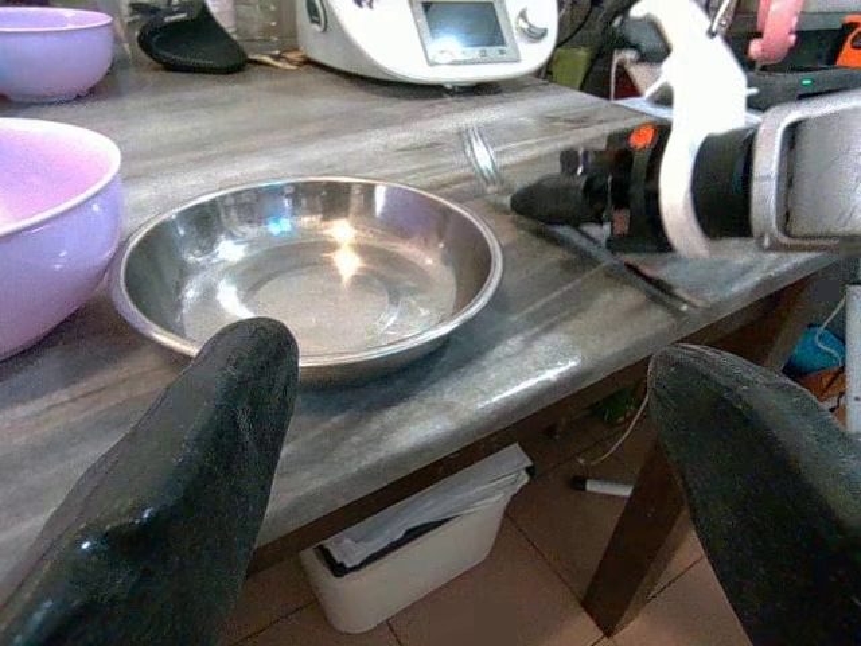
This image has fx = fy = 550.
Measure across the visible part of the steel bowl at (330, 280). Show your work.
Actual size ≈ 15.0 cm
Edges: (112, 280), (499, 280)
Size in the image = 499 - 112 = 387 px
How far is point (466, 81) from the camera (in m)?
0.574
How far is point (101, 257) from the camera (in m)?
0.199
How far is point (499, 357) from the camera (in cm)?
22.8
